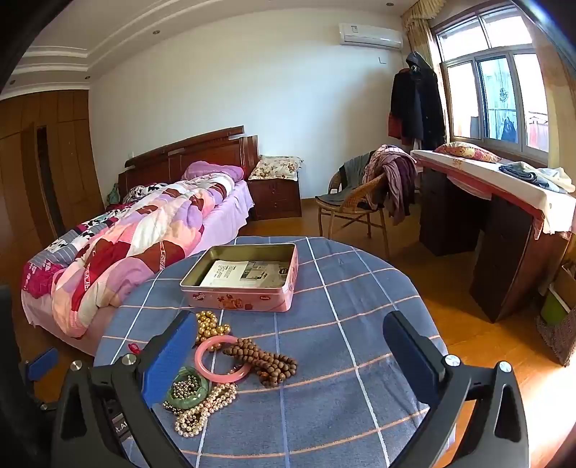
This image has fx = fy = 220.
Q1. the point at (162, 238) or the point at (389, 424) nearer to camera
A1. The point at (389, 424)

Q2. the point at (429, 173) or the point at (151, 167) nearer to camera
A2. The point at (429, 173)

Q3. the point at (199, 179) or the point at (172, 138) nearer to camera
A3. The point at (199, 179)

